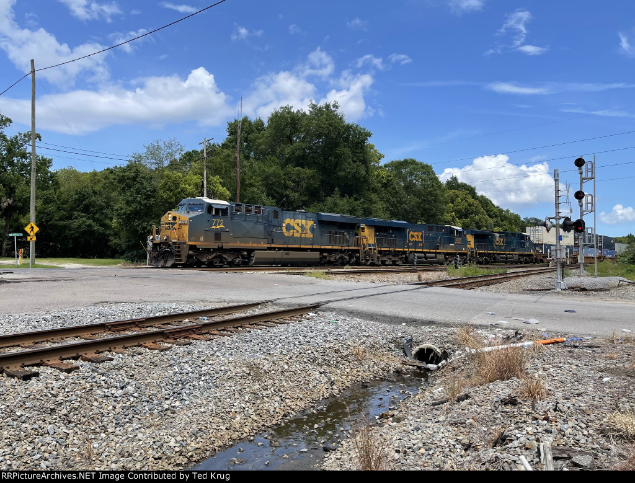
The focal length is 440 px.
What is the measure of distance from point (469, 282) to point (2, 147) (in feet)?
162

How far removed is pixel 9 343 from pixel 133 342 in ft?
5.53

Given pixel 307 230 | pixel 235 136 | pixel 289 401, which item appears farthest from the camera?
pixel 235 136

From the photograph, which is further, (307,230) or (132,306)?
(307,230)

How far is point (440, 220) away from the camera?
6397cm

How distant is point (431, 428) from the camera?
168 inches

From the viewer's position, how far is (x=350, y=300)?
1235 cm

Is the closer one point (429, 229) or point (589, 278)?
point (589, 278)

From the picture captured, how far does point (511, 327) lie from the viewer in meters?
9.02

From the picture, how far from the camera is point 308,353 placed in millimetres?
7086

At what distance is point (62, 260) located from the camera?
42906 mm

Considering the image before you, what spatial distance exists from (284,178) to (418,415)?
44.4 meters

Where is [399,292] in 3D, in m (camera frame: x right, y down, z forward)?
(2.72, 1.68, 14.50)

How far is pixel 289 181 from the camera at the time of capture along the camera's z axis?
48000 mm

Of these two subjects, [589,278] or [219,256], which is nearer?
[589,278]

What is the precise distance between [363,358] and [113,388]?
4.07 metres

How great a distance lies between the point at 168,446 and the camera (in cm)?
414

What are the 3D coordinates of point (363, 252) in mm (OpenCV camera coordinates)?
(3259, 754, 31312)

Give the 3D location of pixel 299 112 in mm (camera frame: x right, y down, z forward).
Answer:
(-2249, -15861, 53844)

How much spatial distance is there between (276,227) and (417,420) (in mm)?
21685

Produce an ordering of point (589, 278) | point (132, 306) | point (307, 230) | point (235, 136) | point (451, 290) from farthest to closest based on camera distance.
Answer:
point (235, 136) > point (307, 230) > point (589, 278) > point (451, 290) > point (132, 306)

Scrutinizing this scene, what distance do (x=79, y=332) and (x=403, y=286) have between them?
38.8ft

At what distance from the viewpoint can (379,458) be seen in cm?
344
